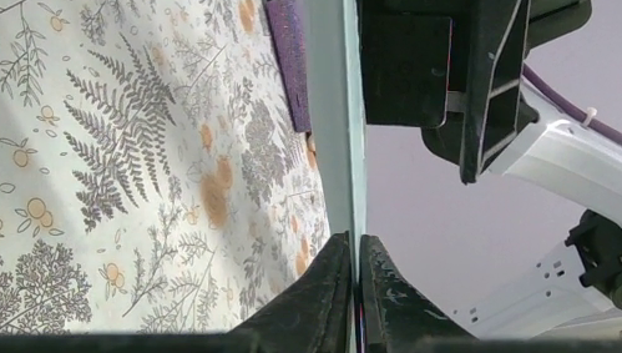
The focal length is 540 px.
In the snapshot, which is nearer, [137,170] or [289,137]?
[137,170]

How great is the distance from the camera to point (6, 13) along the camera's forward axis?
0.273m

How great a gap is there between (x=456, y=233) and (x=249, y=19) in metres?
0.497

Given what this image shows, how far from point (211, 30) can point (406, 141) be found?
40.8cm

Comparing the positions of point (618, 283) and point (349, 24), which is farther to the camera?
point (618, 283)

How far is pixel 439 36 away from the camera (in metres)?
0.233

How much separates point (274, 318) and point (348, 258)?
0.038 m

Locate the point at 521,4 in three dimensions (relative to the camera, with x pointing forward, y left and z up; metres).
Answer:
(0.221, -0.090, 0.074)

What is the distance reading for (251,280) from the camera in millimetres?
489

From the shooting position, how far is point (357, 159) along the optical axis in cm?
14.4

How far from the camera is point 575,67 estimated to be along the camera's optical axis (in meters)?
0.738

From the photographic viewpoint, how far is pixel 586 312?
47.9 centimetres

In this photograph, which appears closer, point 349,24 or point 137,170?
point 349,24

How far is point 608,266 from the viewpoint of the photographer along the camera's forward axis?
44.5 centimetres

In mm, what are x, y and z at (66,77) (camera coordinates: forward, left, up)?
(306, 132, 54)

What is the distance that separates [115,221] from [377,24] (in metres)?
0.188

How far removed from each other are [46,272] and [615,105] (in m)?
0.767

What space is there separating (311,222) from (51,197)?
0.471 meters

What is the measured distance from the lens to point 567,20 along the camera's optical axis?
0.303 meters

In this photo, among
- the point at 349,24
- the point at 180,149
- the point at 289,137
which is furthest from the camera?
the point at 289,137

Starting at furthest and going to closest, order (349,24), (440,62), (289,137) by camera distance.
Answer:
(289,137), (440,62), (349,24)

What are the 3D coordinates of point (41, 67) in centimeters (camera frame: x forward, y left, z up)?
(28.7, 13.7, 5.5)

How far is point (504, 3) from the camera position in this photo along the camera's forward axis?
198 millimetres
